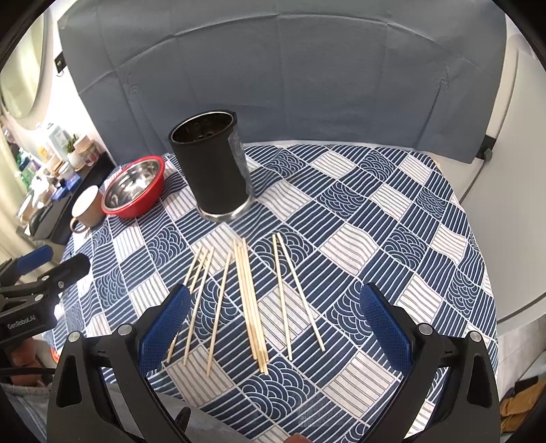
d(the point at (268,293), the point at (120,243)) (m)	0.33
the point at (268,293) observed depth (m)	0.29
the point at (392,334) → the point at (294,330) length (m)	0.20
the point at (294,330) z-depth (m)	0.25
